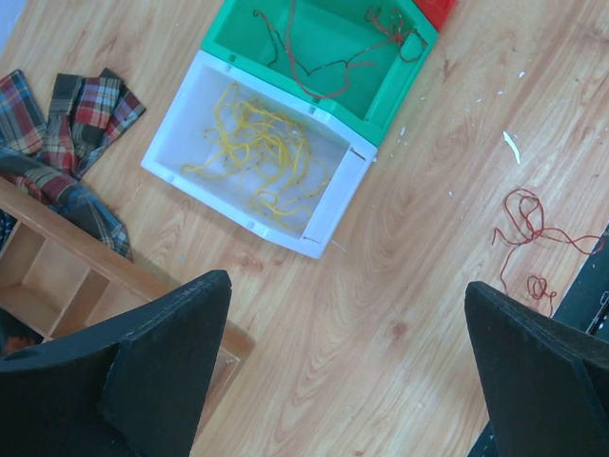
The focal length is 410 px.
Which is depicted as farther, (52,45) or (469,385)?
(52,45)

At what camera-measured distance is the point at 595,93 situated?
358 mm

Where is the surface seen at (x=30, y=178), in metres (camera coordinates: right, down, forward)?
(-0.296, -0.054, 0.478)

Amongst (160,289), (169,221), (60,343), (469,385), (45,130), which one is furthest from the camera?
(45,130)

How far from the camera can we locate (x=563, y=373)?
7.5 centimetres

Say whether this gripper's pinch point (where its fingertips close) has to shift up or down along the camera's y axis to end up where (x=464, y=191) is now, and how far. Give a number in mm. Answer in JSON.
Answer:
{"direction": "up", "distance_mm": 56}

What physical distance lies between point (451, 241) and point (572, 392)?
330 millimetres

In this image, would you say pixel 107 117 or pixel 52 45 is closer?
pixel 107 117

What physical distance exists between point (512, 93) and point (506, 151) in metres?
0.057

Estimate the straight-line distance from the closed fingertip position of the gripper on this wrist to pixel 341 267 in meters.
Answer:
0.271

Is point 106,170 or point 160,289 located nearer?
point 160,289

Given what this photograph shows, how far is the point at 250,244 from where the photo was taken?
0.446m

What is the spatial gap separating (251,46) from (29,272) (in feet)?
1.130

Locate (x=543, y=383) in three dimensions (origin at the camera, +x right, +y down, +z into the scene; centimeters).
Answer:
(5.1, 3.3, 8.3)

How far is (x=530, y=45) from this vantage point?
0.377 metres

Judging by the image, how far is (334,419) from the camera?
0.411 metres

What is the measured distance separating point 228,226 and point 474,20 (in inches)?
12.92

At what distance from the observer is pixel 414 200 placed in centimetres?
40.0

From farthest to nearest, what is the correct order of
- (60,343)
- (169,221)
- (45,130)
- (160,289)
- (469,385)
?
(45,130)
(169,221)
(160,289)
(469,385)
(60,343)

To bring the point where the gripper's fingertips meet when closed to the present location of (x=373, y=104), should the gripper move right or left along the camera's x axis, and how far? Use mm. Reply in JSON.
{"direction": "right", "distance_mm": 48}

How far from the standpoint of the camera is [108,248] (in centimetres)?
46.2

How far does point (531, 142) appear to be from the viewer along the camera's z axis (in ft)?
1.220

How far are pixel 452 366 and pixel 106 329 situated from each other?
14.15 inches

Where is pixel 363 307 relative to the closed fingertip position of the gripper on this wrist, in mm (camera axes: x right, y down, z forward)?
(44, 59, 261)

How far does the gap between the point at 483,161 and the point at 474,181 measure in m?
0.021

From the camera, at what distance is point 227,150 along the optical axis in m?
0.448

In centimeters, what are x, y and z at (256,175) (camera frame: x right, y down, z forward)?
(-4.9, -5.6, 44.2)
